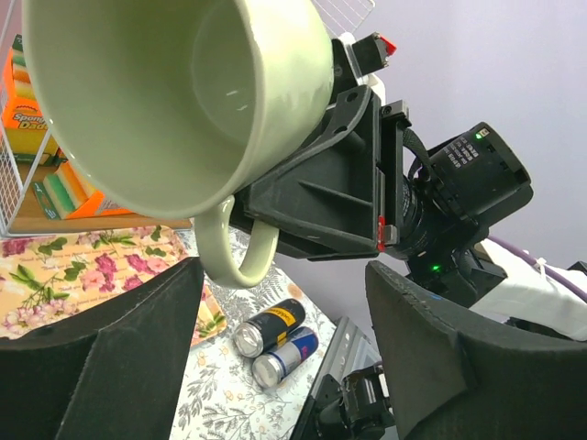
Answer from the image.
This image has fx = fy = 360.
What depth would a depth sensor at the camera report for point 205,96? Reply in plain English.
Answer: Roughly 6.3 inches.
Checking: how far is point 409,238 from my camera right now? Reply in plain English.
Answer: Looks like 10.4 inches.
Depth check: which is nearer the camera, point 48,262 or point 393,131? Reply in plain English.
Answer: Point 393,131 is closer to the camera.
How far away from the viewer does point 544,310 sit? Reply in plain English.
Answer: Approximately 14.2 inches.
